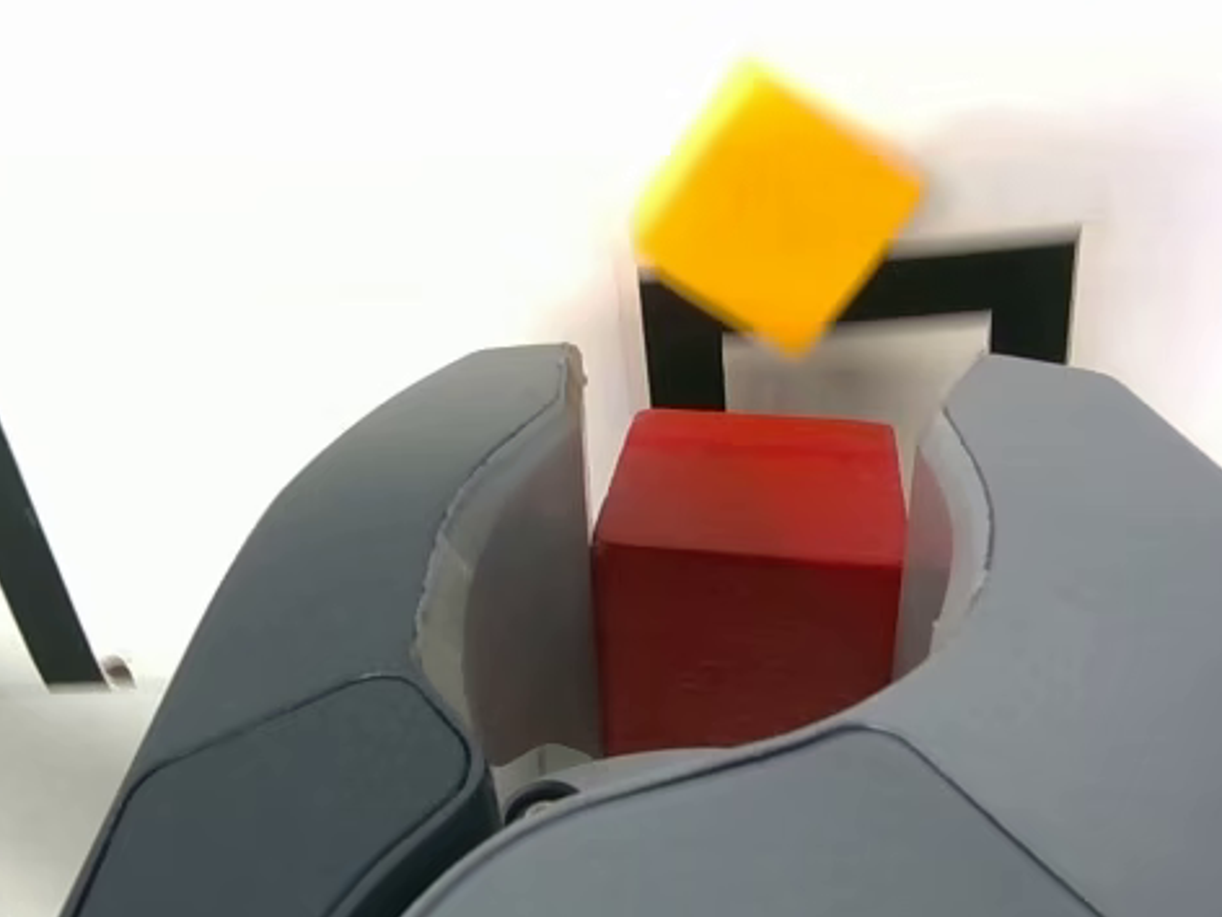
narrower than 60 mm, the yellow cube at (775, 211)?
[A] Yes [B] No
[A]
